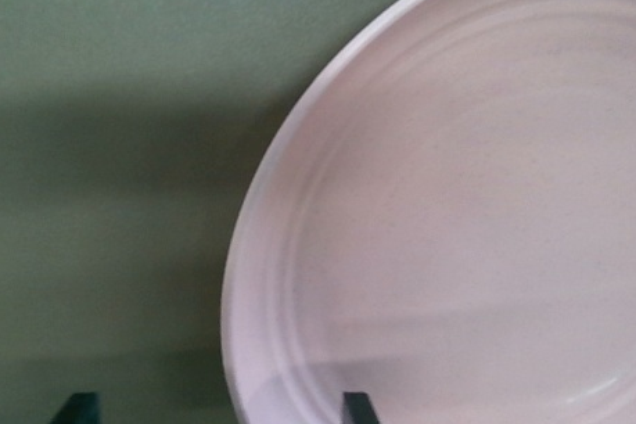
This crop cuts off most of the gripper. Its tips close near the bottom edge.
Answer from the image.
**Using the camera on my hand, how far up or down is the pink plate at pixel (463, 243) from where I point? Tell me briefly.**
Around 5.3 centimetres up, I think.

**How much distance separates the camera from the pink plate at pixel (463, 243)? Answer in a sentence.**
It's 16.1 centimetres away.

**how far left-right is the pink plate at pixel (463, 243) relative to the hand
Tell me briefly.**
Something like 7.3 centimetres right.

